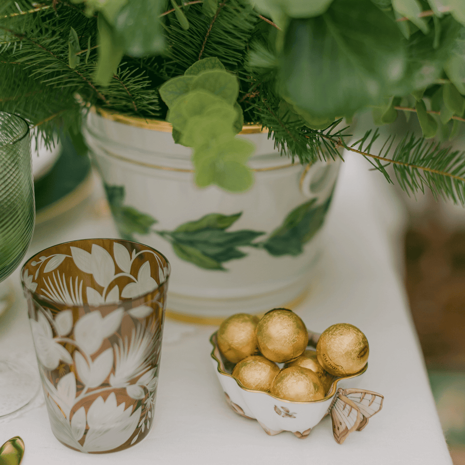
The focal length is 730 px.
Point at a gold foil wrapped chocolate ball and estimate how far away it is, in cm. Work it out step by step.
Position in the image: (342, 350)
Endpoints: (332, 325), (352, 374)
Size in the image = √((352 − 332)² + (374 − 325)²) = 53 px
True size ≈ 2.9 cm
Depth = focal length × true size / size in the image = 730 × 2.9 / 53 = 39.9 cm
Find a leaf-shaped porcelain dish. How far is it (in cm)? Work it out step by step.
Position in the image: (273, 404)
Endpoints: (219, 380), (324, 415)
Size in the image = √((324 − 219)² + (415 − 380)²) = 111 px
True size ≈ 5.9 cm
Depth = focal length × true size / size in the image = 730 × 5.9 / 111 = 38.8 cm
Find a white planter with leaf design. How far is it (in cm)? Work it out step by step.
Position in the image: (215, 218)
Endpoints: (87, 141), (310, 269)
Size in the image = √((310 − 87)² + (269 − 141)²) = 257 px
True size ≈ 15.9 cm
Depth = focal length × true size / size in the image = 730 × 15.9 / 257 = 45.2 cm
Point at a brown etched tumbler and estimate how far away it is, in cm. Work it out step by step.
Position in the image: (98, 338)
Endpoints: (95, 238), (102, 451)
Size in the image = √((102 − 95)² + (451 − 238)²) = 213 px
True size ≈ 10.8 cm
Depth = focal length × true size / size in the image = 730 × 10.8 / 213 = 37.0 cm
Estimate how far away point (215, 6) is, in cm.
34.2
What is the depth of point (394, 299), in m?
0.52
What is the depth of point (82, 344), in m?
0.35
